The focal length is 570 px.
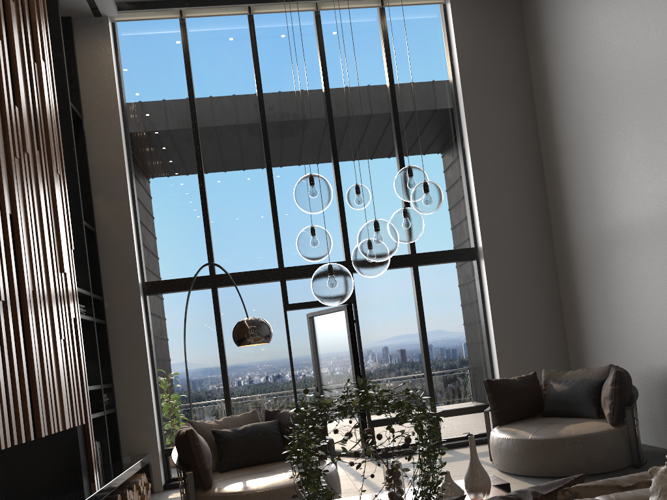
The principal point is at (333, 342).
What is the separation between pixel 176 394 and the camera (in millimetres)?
7063

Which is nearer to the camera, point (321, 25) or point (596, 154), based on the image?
point (596, 154)

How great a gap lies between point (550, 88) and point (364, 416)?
4.68 meters

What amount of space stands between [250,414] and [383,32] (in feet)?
17.3

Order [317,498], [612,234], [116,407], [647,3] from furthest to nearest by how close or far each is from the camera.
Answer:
[116,407], [612,234], [647,3], [317,498]

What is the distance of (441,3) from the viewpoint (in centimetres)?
748

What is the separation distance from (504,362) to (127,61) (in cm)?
608

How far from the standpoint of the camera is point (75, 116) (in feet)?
21.9

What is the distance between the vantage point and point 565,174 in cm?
692

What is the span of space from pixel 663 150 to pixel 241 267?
185 inches

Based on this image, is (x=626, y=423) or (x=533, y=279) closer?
(x=626, y=423)

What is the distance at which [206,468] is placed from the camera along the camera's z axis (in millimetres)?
4600

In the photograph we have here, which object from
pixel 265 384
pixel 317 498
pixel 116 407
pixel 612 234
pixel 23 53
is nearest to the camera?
pixel 317 498

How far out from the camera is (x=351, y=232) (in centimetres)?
738

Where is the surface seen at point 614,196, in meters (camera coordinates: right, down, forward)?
(2.97, -1.55, 6.03)

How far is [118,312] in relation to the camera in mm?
6767

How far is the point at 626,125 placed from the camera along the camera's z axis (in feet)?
18.7

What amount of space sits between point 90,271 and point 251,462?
3.23m

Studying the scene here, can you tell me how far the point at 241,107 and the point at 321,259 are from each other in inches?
175

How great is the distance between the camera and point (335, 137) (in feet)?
24.0

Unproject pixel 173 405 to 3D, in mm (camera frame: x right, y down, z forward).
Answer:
(-1980, 774, 7058)

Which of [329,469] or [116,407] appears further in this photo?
[116,407]

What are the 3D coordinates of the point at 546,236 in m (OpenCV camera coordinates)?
(2.75, -1.37, 7.38)
